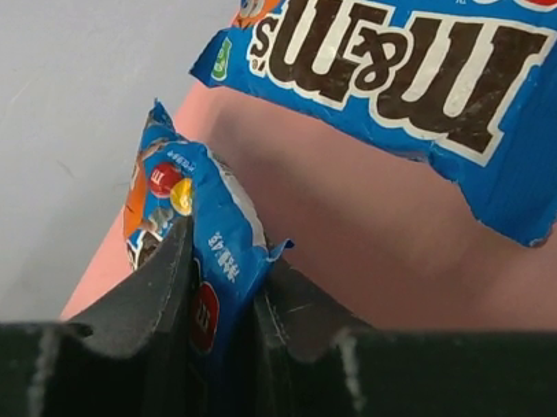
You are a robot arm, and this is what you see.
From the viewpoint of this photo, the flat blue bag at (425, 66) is 114 millimeters away.
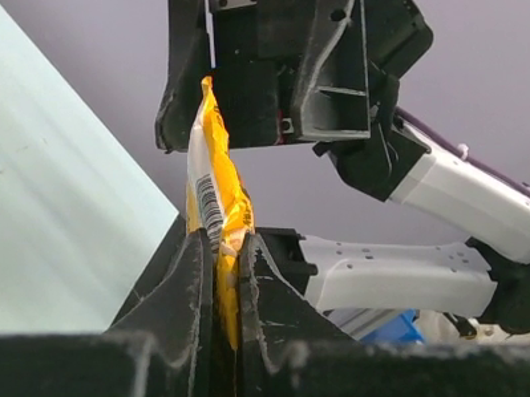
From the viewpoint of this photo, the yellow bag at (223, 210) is 144 millimeters away.
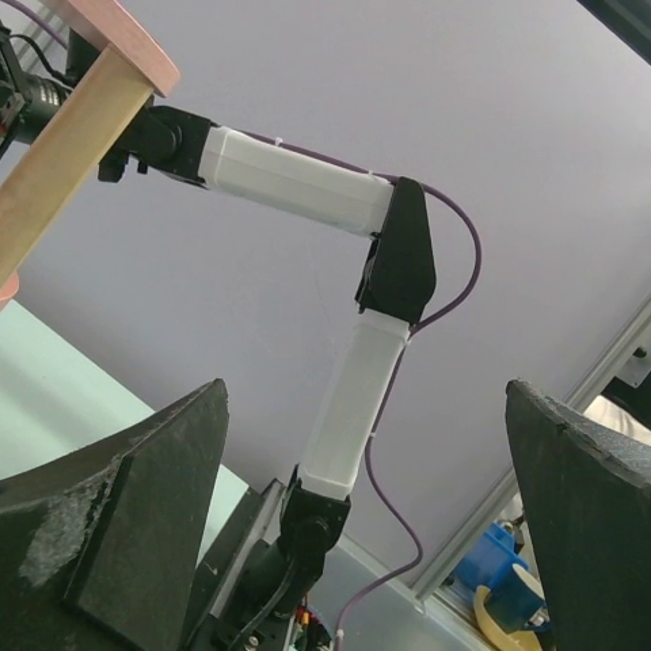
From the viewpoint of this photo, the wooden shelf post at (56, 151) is 276 millimeters away.
